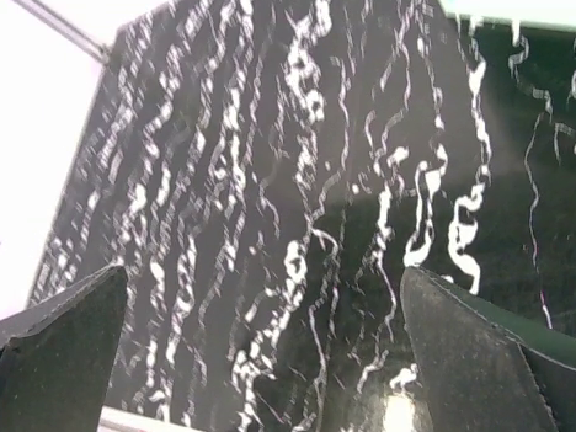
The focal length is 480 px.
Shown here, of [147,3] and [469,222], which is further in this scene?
[147,3]

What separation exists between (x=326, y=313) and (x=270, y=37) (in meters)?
0.406

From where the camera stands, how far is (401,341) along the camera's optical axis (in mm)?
411

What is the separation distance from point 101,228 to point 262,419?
42.5cm

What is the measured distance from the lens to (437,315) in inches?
4.67

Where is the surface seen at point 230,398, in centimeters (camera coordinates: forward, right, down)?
(48.7, -5.8, 18.5)

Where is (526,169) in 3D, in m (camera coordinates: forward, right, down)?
(0.406, 0.197, -0.039)

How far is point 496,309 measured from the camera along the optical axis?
107 millimetres

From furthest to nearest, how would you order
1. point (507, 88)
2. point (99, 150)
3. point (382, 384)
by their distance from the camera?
point (99, 150), point (507, 88), point (382, 384)

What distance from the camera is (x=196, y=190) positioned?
2.096 feet

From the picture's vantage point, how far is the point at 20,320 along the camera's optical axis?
0.319 ft

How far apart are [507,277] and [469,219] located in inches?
2.33

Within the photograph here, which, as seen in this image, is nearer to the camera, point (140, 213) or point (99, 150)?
point (140, 213)

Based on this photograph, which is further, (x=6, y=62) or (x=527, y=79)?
(x=6, y=62)

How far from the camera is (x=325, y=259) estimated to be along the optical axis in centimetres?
48.5

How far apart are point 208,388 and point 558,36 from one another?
0.477 meters

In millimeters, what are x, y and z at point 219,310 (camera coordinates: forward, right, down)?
(539, -77, 106)

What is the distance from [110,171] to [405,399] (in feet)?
1.960

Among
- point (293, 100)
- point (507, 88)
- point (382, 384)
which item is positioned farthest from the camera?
point (293, 100)

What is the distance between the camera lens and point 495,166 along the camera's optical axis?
0.422 m

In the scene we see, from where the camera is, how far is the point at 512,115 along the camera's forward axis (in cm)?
43.0

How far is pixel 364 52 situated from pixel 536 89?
0.654 ft

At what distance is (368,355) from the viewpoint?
0.423 m
